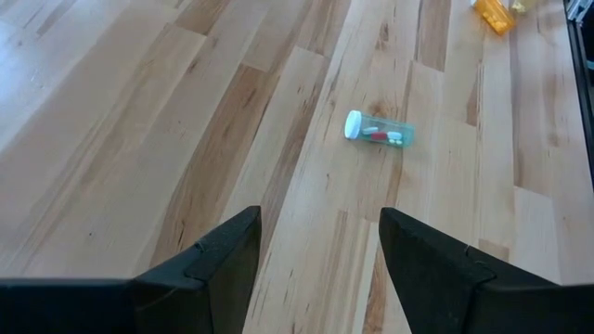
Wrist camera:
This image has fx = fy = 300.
[INFO] pre-approach end effector alignment for the white cap located at 354,119: Right by 41 mm; up by 4 mm
[INFO] vertical TCP jog to the yellow bottle located at 497,23 in wrist frame: Up by 103 mm
[INFO] the yellow bottle located at 497,23 left/right of gripper: Right
[INFO] the yellow bottle located at 497,23 range from camera: 397 mm
[INFO] the white cap located at 354,119 ahead of fingertips along the tool axis: 184 mm
